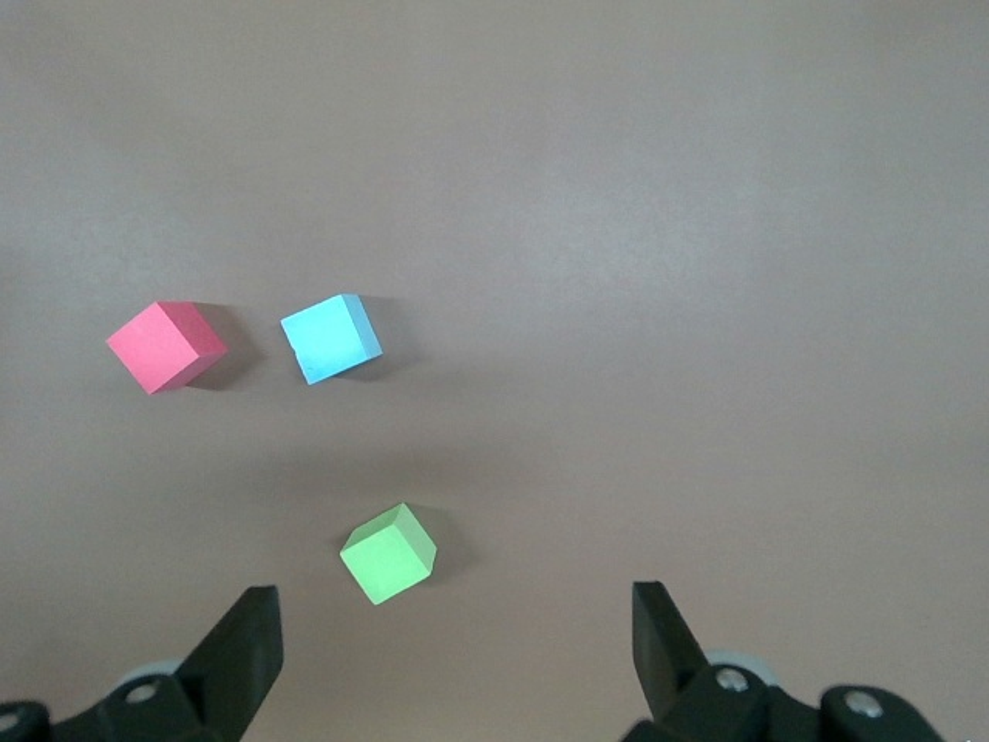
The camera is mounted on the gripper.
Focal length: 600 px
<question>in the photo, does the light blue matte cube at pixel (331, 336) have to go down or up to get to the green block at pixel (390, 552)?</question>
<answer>Down.</answer>
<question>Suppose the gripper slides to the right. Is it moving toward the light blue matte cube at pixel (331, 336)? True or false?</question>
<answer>False.</answer>
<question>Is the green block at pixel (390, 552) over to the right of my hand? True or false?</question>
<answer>False.</answer>
